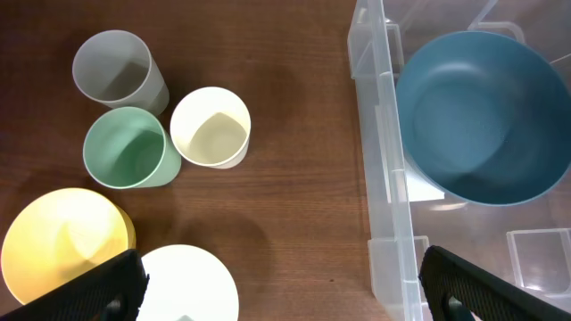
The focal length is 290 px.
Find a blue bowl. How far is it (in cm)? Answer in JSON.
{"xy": [484, 99], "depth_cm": 37.9}
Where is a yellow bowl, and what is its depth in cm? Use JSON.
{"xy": [72, 230], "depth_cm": 32.7}
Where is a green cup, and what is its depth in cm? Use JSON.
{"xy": [131, 156], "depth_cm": 33.4}
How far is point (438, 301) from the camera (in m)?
0.086
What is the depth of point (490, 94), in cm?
37.9
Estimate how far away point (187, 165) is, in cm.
35.2
